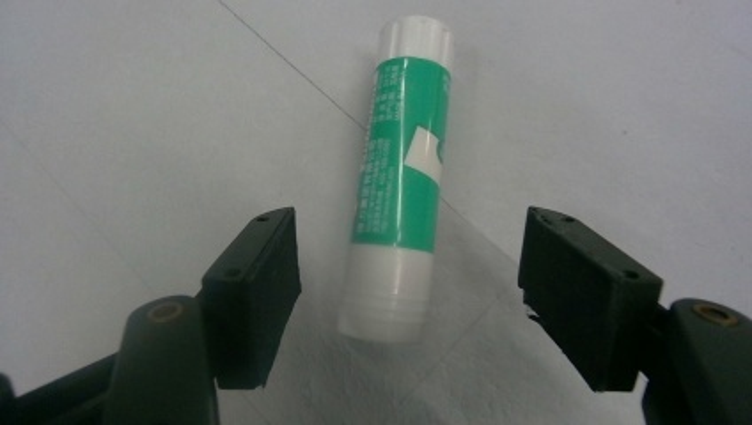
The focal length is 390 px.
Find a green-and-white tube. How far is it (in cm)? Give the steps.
Pixel: (391, 264)
Opposite edges: (360, 173), (439, 184)
Apparent size = sqrt((439 - 360)**2 + (184 - 173)**2) = 80 px
Real size ~ 2.3 cm
Depth = focal length * real size / apparent size = 390 * 2.3 / 80 = 11.2 cm
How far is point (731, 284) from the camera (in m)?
0.122
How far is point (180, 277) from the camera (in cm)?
13.3
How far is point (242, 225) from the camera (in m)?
0.135
